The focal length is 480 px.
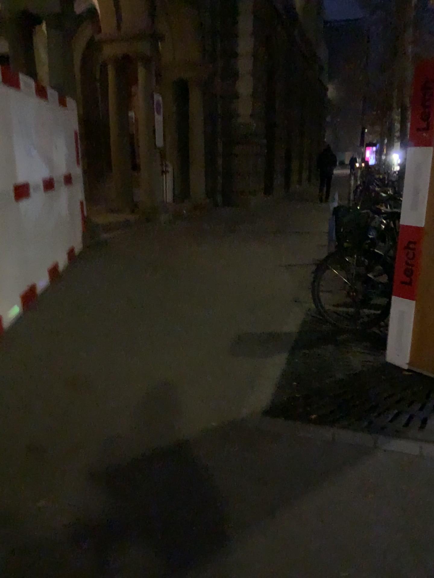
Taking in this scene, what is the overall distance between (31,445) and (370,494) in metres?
1.65

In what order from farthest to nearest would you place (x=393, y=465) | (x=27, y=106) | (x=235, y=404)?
(x=27, y=106) → (x=235, y=404) → (x=393, y=465)

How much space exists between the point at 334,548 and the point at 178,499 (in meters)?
0.66

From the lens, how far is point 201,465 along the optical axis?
7.50 feet

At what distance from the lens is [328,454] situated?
7.79ft

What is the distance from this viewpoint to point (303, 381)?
10.5ft

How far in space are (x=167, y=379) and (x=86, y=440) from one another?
0.78 m

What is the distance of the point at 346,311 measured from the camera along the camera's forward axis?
13.0 feet

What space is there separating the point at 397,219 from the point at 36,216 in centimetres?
339

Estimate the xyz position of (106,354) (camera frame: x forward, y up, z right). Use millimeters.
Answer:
(3510, -528, -806)

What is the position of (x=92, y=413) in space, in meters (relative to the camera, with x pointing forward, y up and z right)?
(2.74, -0.75, -0.71)

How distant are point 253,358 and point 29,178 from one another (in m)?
2.80

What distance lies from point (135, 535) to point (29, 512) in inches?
18.8

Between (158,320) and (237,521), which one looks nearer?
(237,521)

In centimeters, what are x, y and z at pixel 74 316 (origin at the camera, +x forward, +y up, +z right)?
(429, -30, -127)

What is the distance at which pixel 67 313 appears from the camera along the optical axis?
434 cm

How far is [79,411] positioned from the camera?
2.76 metres

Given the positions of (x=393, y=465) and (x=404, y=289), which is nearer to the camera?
(x=393, y=465)

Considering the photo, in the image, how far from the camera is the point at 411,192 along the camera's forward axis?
3.06 metres

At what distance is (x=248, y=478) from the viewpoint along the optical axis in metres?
2.19

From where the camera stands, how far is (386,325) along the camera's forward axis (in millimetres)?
3498

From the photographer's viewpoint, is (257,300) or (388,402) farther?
(257,300)

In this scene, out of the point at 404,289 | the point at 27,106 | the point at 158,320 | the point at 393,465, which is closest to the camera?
the point at 393,465
